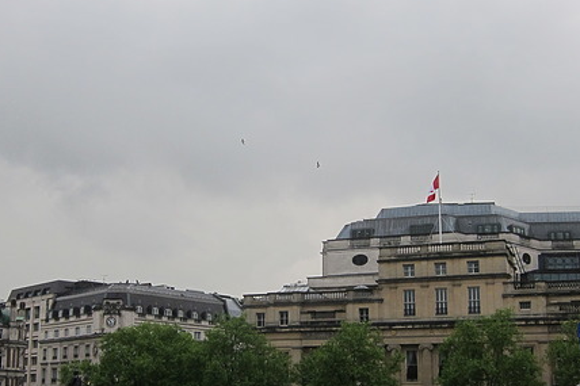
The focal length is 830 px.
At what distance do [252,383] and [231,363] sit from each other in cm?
284

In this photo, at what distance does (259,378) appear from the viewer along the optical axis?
2799 inches

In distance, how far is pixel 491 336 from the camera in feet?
231

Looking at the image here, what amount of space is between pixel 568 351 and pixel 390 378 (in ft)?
50.4

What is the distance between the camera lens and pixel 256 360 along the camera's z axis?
71737 millimetres

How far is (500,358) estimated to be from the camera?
69.4 metres

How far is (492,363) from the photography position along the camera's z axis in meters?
68.9

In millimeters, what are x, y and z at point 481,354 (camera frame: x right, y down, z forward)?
(16482, 13910, 70866)

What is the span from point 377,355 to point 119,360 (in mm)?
22895

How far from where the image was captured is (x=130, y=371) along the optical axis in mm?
71103

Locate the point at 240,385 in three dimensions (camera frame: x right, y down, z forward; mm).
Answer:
(-4265, 16582, 70146)

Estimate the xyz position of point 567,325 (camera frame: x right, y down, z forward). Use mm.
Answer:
(24765, 11927, 74054)

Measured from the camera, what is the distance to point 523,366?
69.1 meters

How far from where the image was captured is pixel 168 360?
72.8 meters

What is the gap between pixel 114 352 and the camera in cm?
7350

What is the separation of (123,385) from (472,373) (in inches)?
1172
